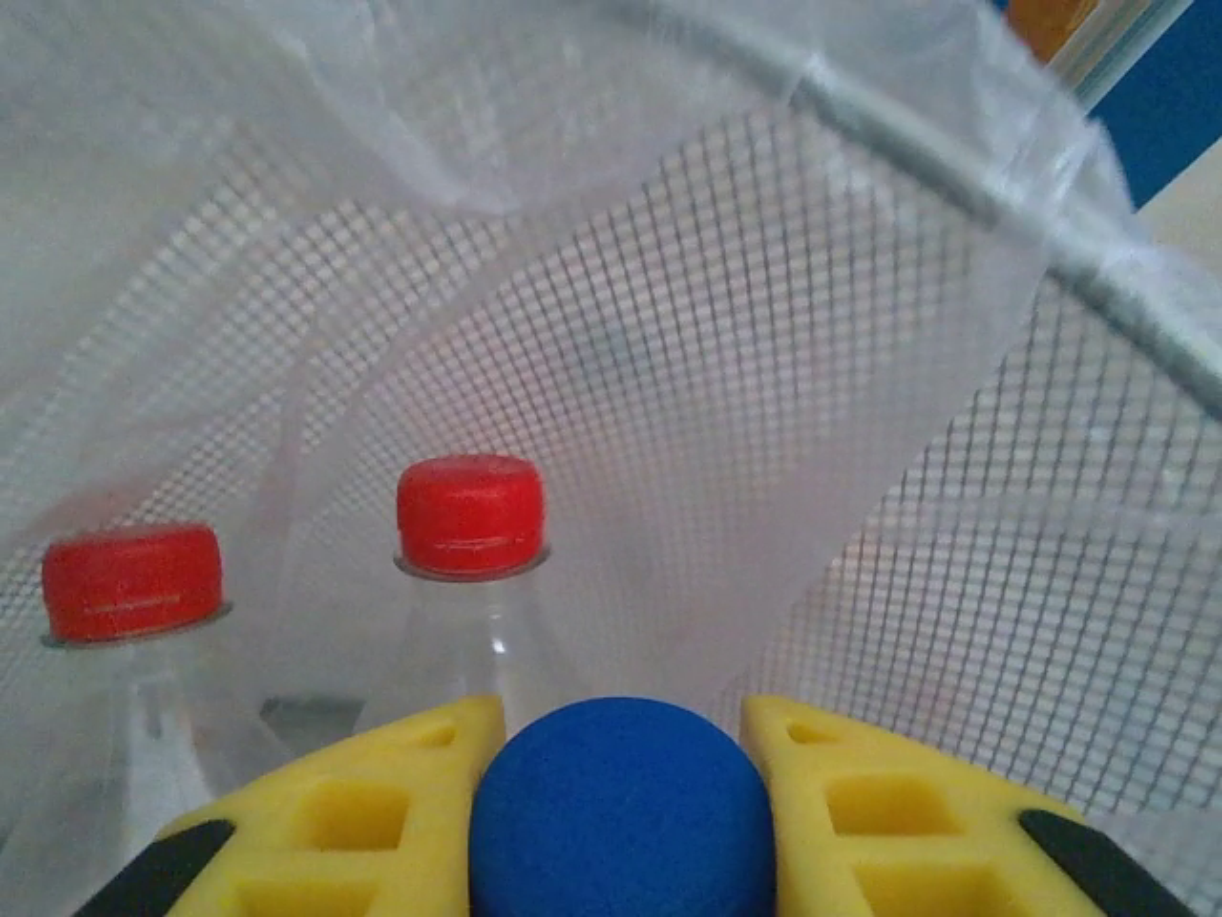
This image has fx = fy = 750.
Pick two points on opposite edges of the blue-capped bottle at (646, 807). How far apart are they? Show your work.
True span ≈ 2.5 cm
Edges: (474, 807), (768, 807)
Span in the image = 768 − 474 = 294 px
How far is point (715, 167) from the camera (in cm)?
11.6
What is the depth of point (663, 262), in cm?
12.7
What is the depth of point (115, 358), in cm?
12.2
